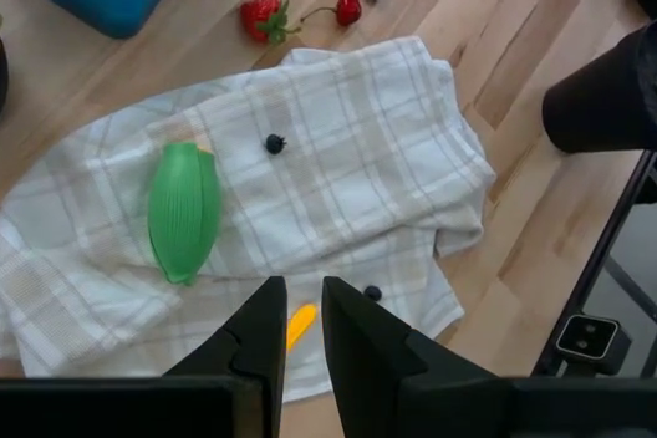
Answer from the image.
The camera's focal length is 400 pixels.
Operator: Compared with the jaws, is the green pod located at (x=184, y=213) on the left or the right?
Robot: left
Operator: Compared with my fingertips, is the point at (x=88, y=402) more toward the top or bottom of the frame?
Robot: bottom
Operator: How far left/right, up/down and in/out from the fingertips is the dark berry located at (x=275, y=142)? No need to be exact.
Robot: 0 inches to the left, 0 inches up and 8 inches forward
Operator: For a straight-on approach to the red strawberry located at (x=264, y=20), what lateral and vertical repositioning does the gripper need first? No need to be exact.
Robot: 1 inch to the left and 4 inches up
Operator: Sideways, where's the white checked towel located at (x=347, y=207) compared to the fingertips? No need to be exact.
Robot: 2 inches to the right
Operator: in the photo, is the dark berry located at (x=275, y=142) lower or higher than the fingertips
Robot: higher
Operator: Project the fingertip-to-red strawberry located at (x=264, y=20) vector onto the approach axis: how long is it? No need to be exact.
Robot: about 10 inches
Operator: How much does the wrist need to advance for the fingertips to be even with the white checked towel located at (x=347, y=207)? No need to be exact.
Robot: about 9 inches
